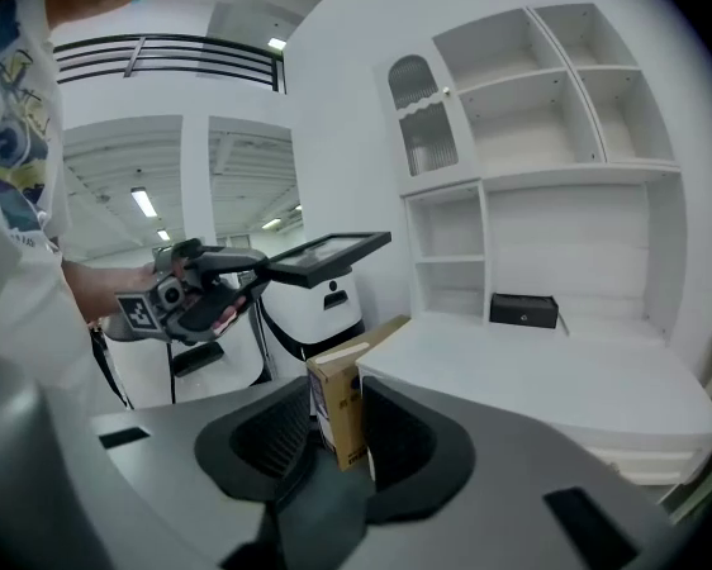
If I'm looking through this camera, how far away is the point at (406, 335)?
64.4 centimeters.

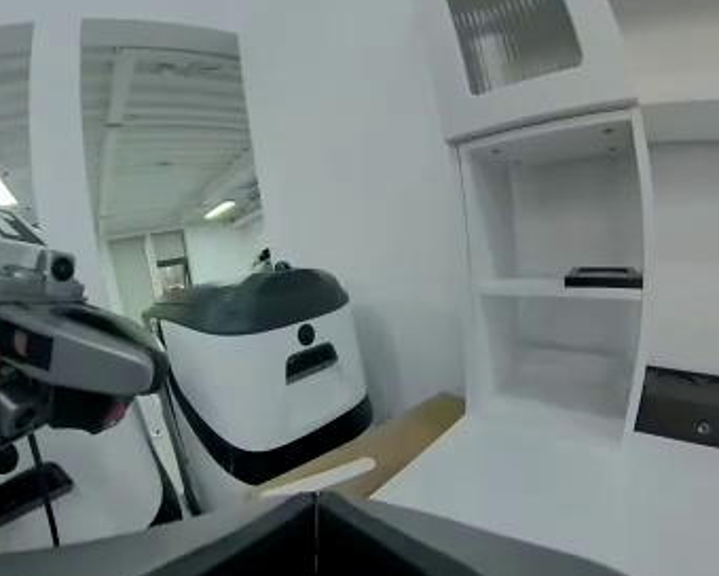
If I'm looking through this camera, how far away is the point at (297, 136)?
119.7 centimeters.

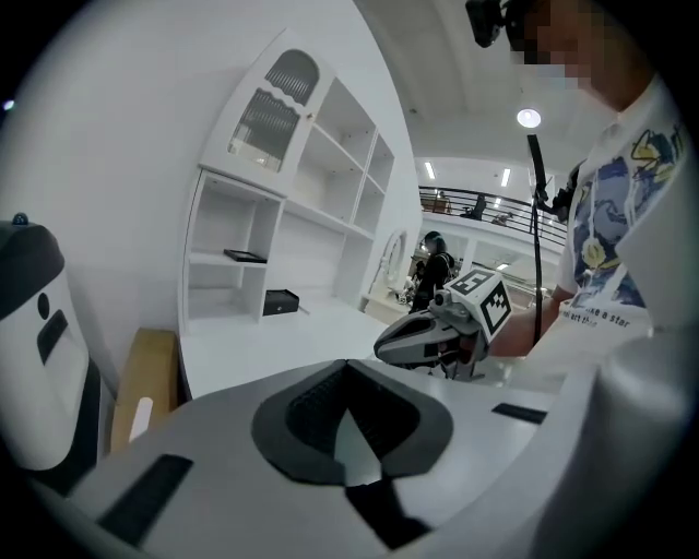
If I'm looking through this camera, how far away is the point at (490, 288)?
17.7 centimeters.

